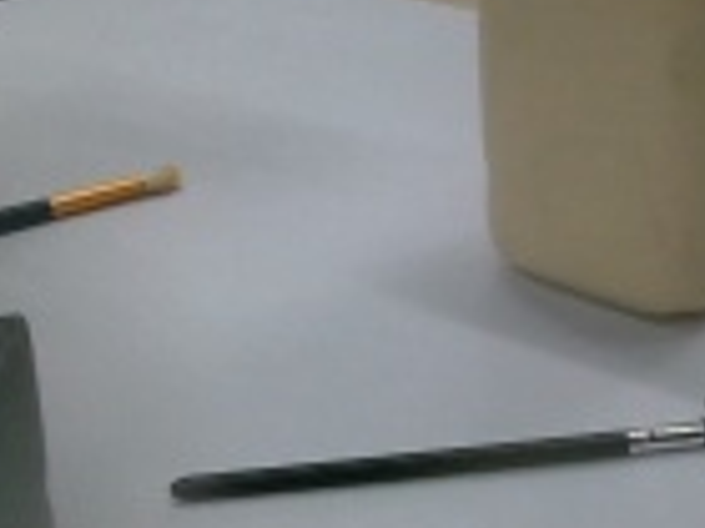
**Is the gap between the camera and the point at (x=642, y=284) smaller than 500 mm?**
Yes

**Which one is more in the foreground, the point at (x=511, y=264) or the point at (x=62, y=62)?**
The point at (x=511, y=264)

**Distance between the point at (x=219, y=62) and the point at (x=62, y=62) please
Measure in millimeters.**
About 81 mm

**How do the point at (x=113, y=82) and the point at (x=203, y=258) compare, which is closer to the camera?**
The point at (x=203, y=258)

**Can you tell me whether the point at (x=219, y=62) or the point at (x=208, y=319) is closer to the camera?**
The point at (x=208, y=319)

